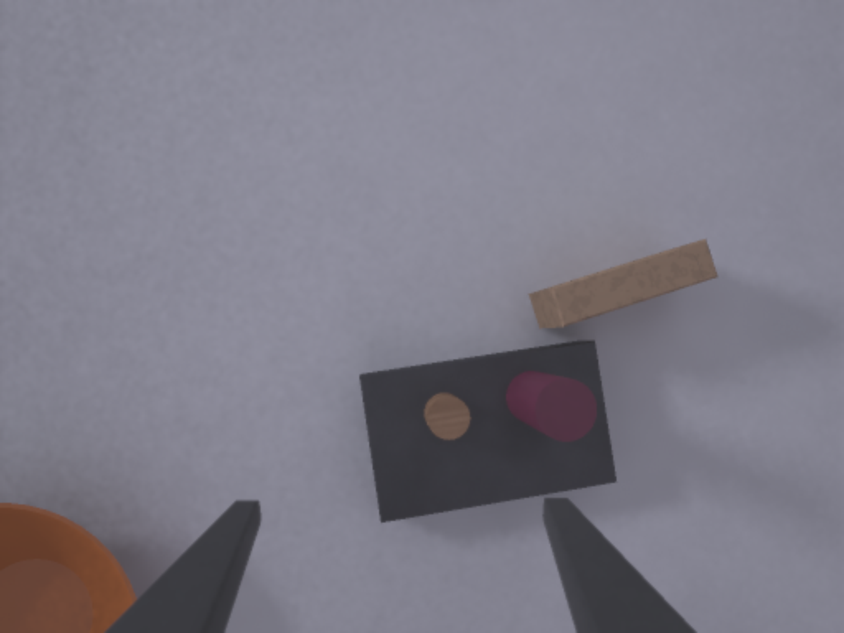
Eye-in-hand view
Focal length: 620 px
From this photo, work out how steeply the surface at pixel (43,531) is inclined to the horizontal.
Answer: 42°
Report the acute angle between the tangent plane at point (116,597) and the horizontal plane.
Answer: 43°
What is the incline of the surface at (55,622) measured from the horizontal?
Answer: 0°
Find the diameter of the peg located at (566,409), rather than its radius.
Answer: 2 centimetres
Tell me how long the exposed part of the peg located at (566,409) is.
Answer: 4 centimetres
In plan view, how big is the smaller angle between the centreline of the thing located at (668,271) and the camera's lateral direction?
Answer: 18°
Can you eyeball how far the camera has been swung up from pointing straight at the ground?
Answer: 5°
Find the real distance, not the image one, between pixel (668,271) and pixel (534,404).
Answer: 7 centimetres
